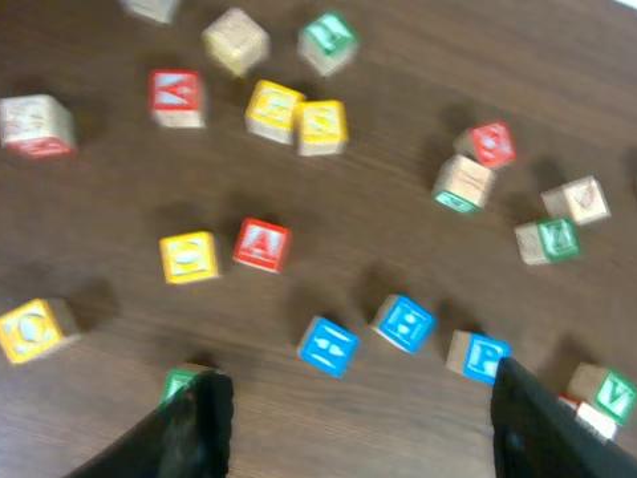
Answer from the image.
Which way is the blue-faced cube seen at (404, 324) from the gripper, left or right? Right.
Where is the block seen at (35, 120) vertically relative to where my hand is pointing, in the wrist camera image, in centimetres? Up by 1.8 cm.
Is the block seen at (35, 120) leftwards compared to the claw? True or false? True.
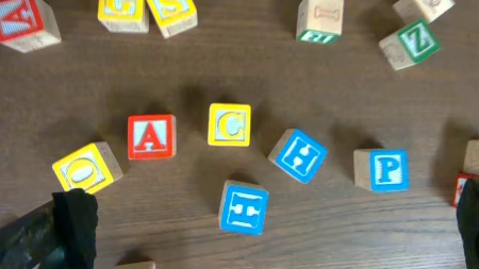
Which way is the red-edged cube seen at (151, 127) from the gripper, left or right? Left.
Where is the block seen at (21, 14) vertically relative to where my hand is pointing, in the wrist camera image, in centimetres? Up by 1.1 cm.
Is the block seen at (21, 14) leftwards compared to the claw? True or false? True.
